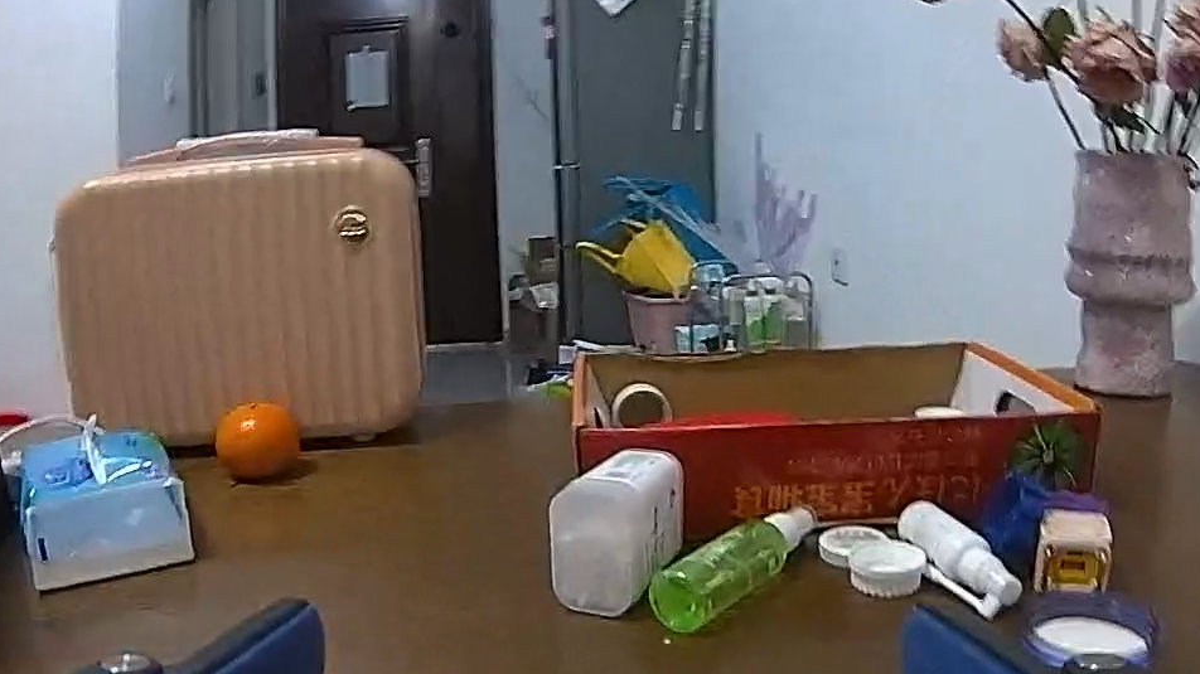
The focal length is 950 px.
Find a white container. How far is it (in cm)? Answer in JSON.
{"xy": [615, 551], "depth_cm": 44.7}
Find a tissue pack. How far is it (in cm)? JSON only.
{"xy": [105, 513], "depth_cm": 48.2}
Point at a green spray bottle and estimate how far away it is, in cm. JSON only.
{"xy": [729, 570], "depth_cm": 44.9}
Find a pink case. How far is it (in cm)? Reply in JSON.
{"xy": [243, 286], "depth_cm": 70.1}
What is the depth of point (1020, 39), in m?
0.83
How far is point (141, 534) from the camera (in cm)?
49.7
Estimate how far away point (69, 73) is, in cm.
248.6
